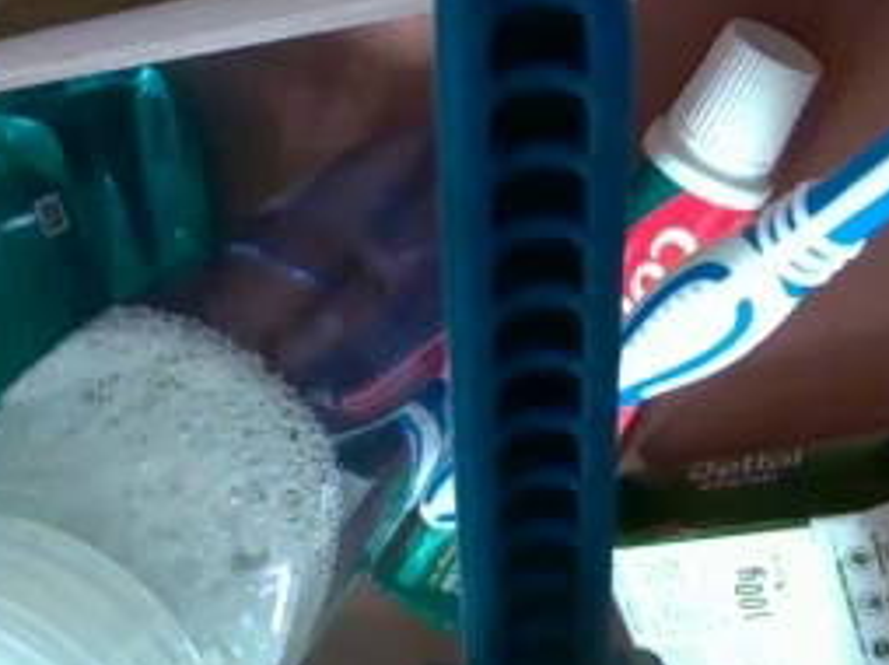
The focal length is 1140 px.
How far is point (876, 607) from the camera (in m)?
0.185
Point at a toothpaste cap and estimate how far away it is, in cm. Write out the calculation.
Position in the image: (715, 138)
Edges: (690, 191), (786, 37)
Size in pixels = sqrt((786 - 690)^2 + (191 - 37)^2) = 181 px
True size ≈ 2.7 cm
Distance = focal length * true size / size in pixels = 1140 * 2.7 / 181 = 17.0 cm
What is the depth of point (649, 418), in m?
0.215
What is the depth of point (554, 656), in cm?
7.5
